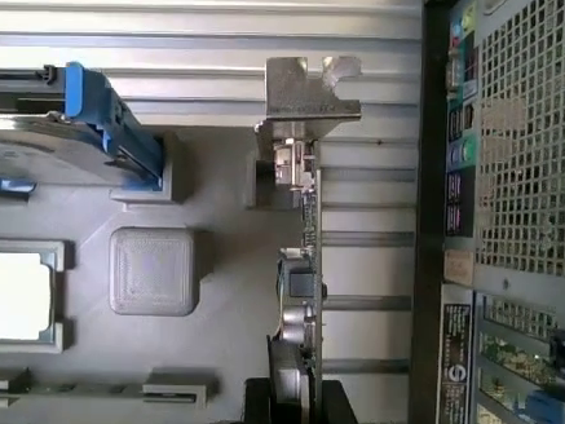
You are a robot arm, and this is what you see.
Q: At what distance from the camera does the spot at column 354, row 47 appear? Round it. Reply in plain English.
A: The camera is 13 in from the spot at column 354, row 47.
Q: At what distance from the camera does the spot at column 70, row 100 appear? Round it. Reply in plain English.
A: The camera is 6 in from the spot at column 70, row 100.
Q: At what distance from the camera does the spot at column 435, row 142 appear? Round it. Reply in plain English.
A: The camera is 12 in from the spot at column 435, row 142.
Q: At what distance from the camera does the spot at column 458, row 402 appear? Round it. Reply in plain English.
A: The camera is 12 in from the spot at column 458, row 402.
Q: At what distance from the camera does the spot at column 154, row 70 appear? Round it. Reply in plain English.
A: The camera is 12 in from the spot at column 154, row 70.
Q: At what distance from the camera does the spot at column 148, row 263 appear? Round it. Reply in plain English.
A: The camera is 6 in from the spot at column 148, row 263.
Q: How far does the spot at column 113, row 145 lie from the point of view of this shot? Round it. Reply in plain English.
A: Its depth is about 7 in.
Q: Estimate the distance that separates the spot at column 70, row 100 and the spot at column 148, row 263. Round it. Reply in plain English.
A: Best guess: 2 in.
